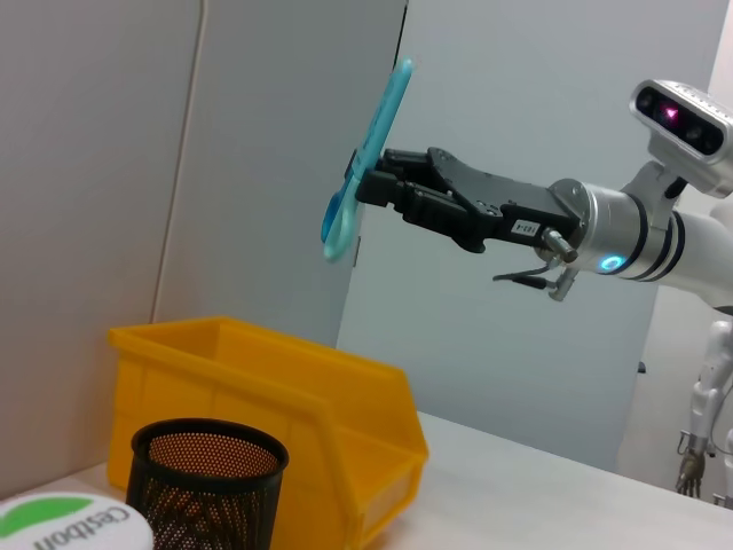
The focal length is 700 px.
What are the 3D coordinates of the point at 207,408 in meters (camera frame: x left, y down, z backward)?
(0.103, 0.090, -0.478)

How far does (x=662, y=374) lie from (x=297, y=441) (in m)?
2.301

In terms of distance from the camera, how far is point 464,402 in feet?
3.063

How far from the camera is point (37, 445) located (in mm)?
498

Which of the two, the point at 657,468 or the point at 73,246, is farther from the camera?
the point at 657,468

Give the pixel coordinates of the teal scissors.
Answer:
[367, 159]

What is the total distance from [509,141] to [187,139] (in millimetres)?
470

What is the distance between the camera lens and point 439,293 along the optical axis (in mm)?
928

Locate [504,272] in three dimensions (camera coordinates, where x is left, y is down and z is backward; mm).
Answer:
(-190, -7, -907)

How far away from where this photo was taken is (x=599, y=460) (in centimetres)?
91.2

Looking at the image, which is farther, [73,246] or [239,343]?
[239,343]

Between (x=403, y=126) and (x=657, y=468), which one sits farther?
(x=657, y=468)

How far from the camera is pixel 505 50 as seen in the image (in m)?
0.889

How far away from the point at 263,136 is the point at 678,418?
7.327 ft

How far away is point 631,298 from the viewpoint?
2.906ft

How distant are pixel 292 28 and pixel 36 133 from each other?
30.8 centimetres

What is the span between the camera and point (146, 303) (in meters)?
0.569

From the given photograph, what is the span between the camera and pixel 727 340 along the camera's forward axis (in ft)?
6.997
